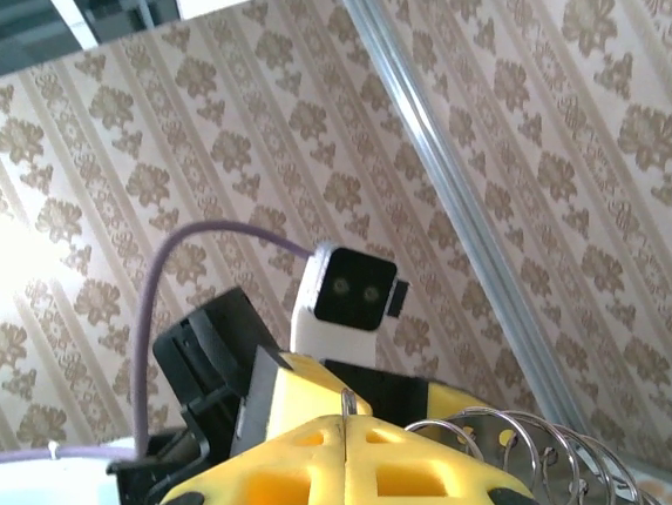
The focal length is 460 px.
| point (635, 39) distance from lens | 432 millimetres |
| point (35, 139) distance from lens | 699 millimetres |
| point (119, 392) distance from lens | 686 millimetres |
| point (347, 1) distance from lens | 821 millimetres |
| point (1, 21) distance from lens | 2699 millimetres |
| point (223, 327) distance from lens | 283 millimetres |
